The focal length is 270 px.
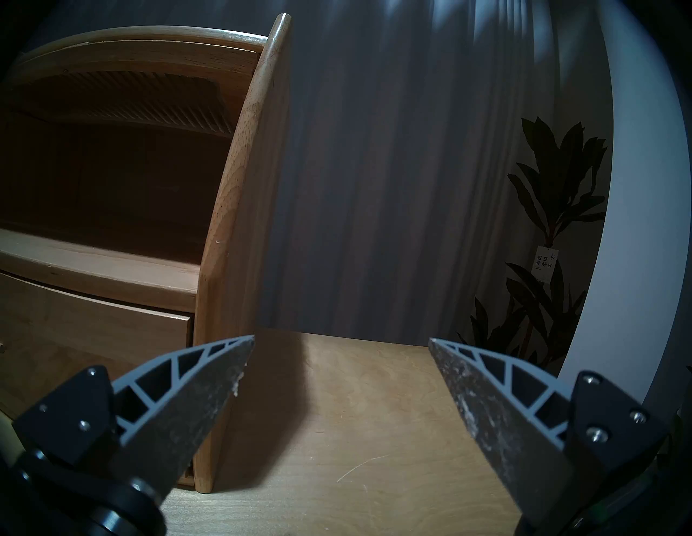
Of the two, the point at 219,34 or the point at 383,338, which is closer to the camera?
the point at 219,34

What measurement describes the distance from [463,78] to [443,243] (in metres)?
0.724

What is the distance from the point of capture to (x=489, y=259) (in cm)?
115.1

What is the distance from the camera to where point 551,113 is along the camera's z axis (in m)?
1.094

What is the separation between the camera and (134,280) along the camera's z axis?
0.144 m

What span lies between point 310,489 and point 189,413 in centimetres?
20.9

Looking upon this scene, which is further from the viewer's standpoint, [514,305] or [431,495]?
[514,305]

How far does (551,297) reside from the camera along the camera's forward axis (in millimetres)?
889

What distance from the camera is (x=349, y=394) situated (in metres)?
0.361

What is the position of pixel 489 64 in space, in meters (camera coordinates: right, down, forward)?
(0.664, -0.908, 1.008)

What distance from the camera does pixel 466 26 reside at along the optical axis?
982mm

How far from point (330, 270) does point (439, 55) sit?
1029 mm

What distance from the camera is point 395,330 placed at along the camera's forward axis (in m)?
1.149

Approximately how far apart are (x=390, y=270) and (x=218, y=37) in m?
0.982

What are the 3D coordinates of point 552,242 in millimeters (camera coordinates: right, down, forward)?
(810, -93, 916)

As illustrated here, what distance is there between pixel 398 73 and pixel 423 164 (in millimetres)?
385

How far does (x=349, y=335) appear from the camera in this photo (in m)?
1.122

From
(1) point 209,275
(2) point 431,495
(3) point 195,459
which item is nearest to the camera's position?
(1) point 209,275

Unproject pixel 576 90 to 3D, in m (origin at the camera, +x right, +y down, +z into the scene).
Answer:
(1.230, -0.925, 1.052)

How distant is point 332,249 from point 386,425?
78.9 cm

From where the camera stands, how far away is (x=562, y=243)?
1002mm

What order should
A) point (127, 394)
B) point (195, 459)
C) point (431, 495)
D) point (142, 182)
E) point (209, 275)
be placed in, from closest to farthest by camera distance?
point (127, 394)
point (209, 275)
point (195, 459)
point (431, 495)
point (142, 182)

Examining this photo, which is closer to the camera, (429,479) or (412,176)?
(429,479)
